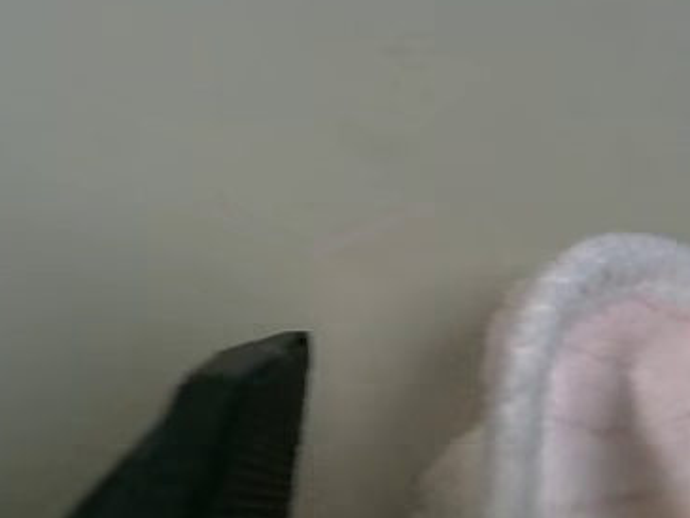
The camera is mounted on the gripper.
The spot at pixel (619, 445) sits 11.2 cm from the camera.
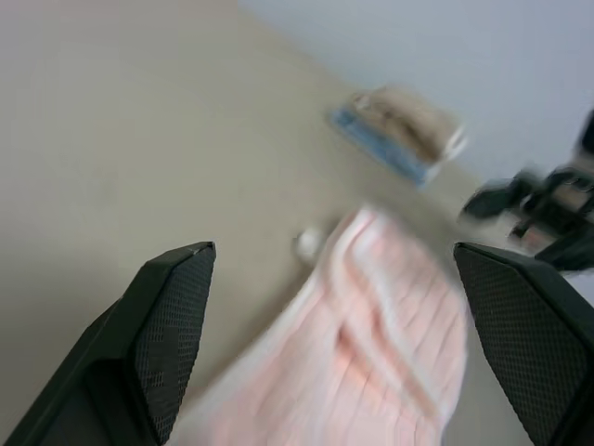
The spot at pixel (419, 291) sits 28.6 cm from the camera.
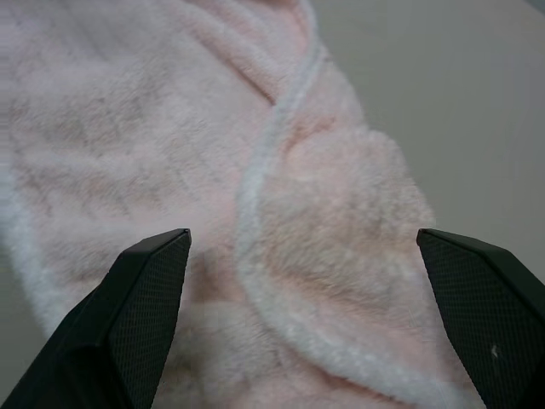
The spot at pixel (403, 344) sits 10.6 cm from the camera.
